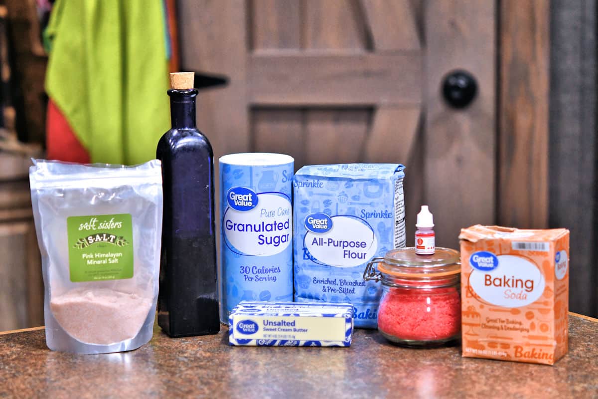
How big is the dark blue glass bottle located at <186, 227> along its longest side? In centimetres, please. My estimate is 24.1 cm.
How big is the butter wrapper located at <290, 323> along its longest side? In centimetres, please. My estimate is 12.0 cm.
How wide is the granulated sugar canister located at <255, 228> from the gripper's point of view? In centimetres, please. Just about 7.3 cm.
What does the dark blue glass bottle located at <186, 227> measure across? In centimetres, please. That'd be about 5.0 cm.
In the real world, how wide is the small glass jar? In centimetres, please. About 8.2 cm across.
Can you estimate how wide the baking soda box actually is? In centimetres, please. I'd put it at 9.9 cm.
